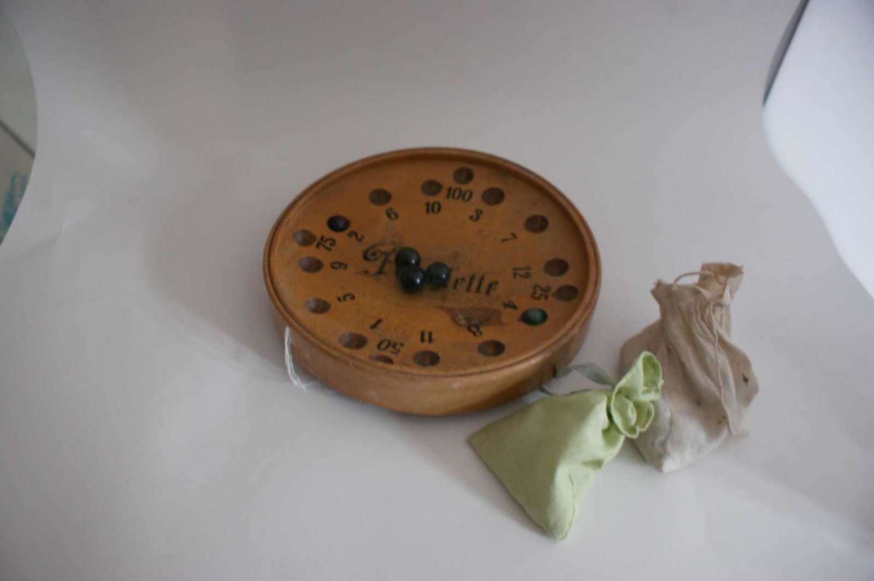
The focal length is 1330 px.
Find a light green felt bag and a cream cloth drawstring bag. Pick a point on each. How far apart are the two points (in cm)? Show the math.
Light green felt bag: pixel (568, 441), depth ≈ 76.8 cm
Cream cloth drawstring bag: pixel (695, 369), depth ≈ 79.6 cm
Difference across the image ≈ 8.8 cm
Depth difference = 79.6 − 76.8 = 2.8 cm
Total distance = √(difference across the image² + depth difference²) = √(8.8² + 2.8²) = 9.2 cm
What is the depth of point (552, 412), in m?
0.790
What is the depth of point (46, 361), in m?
0.858
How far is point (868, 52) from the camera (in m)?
0.678
